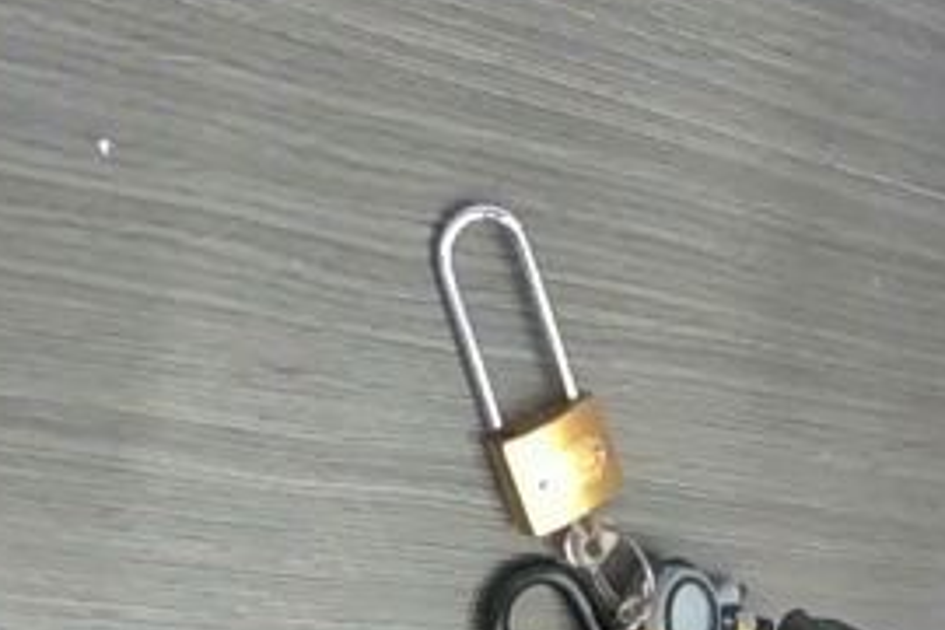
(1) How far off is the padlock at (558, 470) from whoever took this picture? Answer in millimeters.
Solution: 335
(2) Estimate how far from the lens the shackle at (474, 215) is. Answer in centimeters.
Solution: 32.7
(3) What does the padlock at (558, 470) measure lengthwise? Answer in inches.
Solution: 3.2
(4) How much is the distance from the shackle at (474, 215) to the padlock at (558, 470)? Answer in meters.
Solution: 0.065
